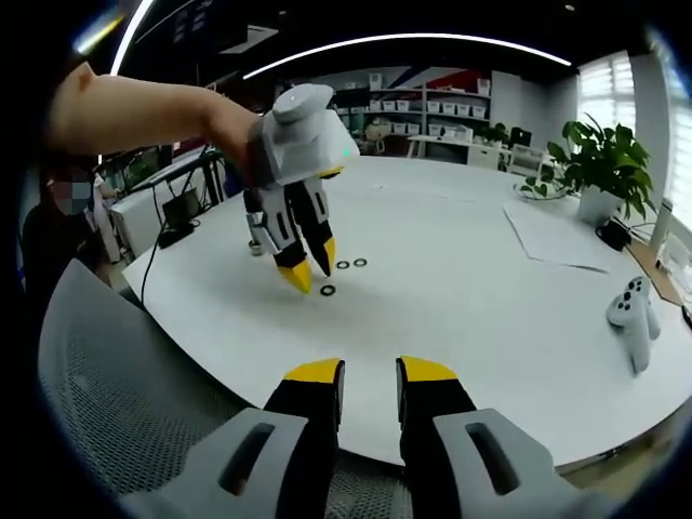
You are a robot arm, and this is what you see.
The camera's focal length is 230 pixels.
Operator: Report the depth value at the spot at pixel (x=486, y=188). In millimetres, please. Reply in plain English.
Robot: The spot at pixel (x=486, y=188) is at a depth of 642 millimetres.
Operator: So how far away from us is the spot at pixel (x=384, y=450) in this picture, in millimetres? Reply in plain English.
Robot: From the lens, the spot at pixel (x=384, y=450) is about 123 millimetres away.
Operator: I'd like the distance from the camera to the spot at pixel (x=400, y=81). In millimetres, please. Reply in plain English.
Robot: In this image, the depth of the spot at pixel (x=400, y=81) is roughly 4154 millimetres.
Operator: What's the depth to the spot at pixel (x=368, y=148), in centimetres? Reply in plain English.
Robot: The estimated depth of the spot at pixel (x=368, y=148) from the camera is 420.1 centimetres.
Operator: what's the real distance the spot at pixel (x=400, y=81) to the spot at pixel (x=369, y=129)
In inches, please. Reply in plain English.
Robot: As the crow flies, the spot at pixel (x=400, y=81) to the spot at pixel (x=369, y=129) is 70.0 inches.
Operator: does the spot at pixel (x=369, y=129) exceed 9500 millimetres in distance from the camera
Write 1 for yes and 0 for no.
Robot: 0
